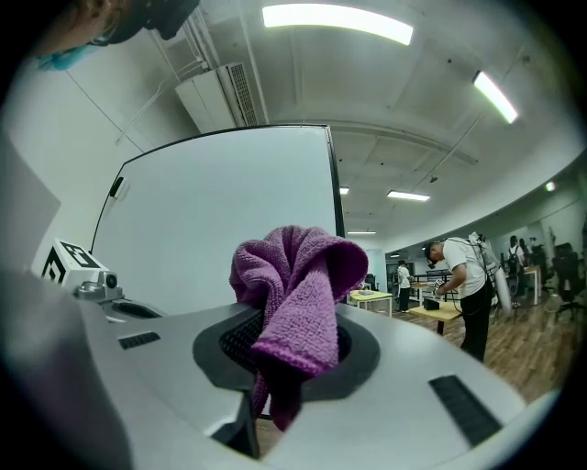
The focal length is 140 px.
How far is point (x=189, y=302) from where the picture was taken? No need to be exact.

0.26 meters

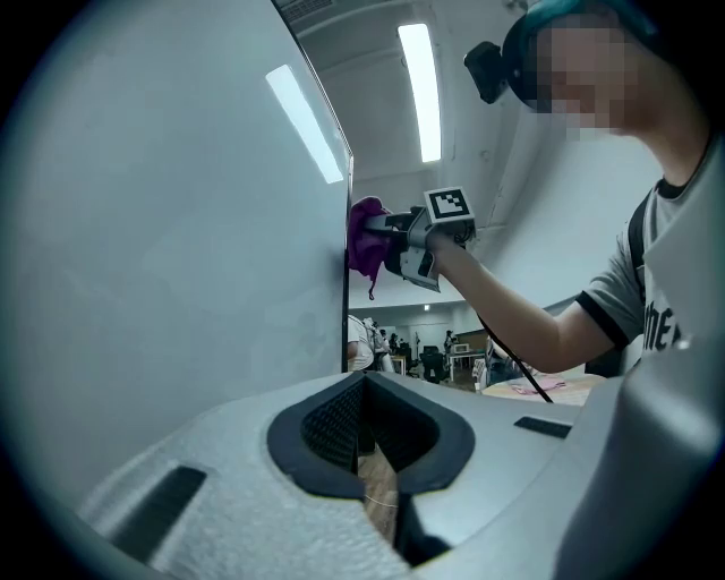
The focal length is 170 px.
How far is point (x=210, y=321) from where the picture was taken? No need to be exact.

0.09 meters

